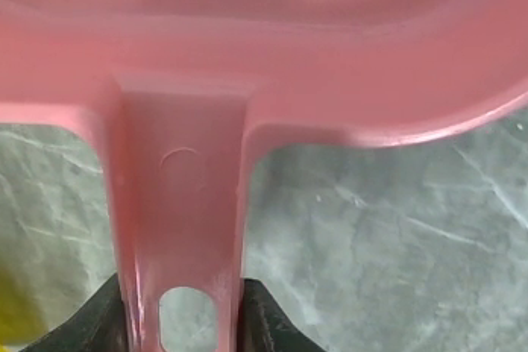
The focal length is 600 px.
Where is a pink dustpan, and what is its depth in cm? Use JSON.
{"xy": [199, 11], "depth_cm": 11.5}
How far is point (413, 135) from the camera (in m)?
0.09
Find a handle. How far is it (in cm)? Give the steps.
Pixel: (173, 154)
Opposite edges: (117, 253), (240, 253)
Apparent span = 240 - 117 = 123 px
True span ~ 2.4 cm
Distance from the camera = focal length * true span / apparent span = 600 * 2.4 / 123 = 11.7 cm
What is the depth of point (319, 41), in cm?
11.0
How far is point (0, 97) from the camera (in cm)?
10.1
